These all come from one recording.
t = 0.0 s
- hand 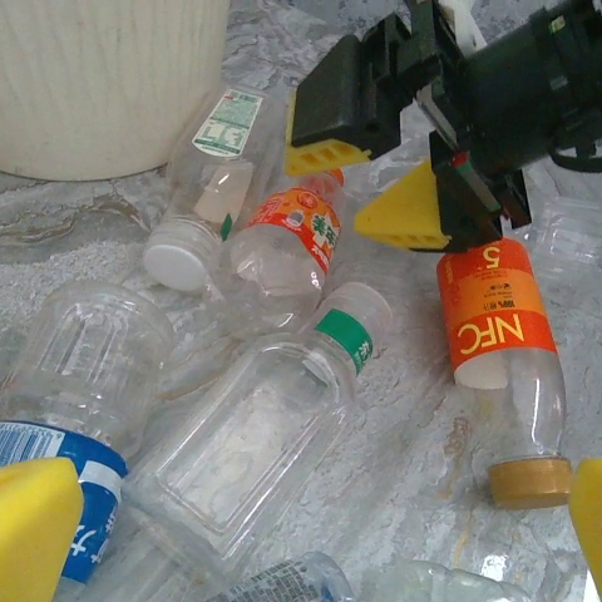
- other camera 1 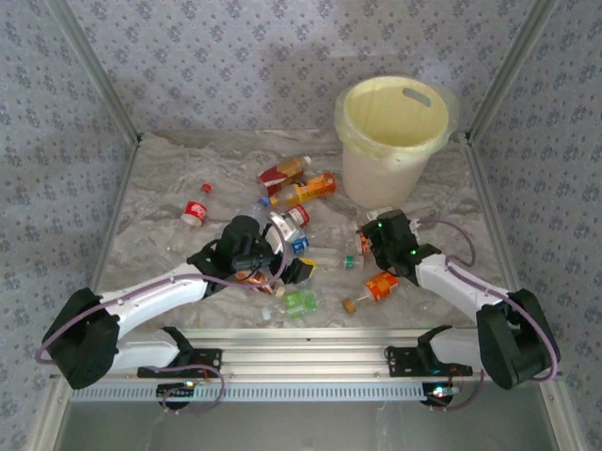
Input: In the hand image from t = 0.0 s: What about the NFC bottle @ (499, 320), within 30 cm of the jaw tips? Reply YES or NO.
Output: YES
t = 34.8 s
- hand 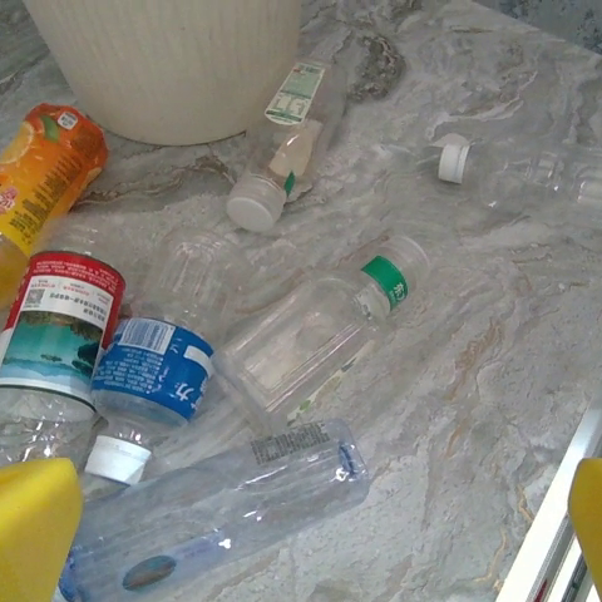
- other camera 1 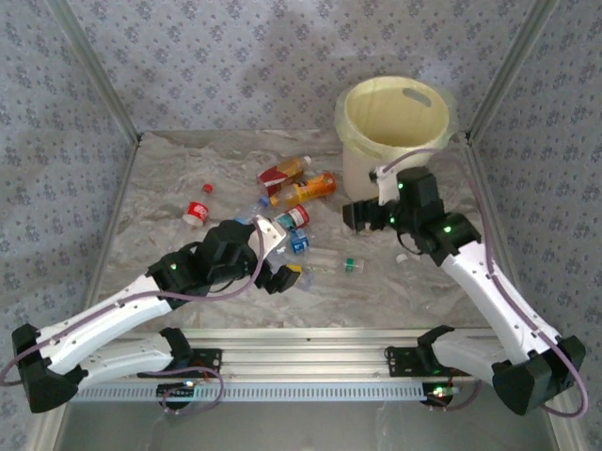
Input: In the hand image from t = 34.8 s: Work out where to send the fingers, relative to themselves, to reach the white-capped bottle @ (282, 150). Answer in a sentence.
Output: Travel 3.1 cm to the left, 1.3 cm up and 32.1 cm forward.
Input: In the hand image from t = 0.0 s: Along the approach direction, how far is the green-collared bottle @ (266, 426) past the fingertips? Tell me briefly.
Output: 9.4 cm along the approach axis.
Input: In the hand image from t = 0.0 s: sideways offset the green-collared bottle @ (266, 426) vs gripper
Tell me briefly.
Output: Something like 2.4 cm to the left.
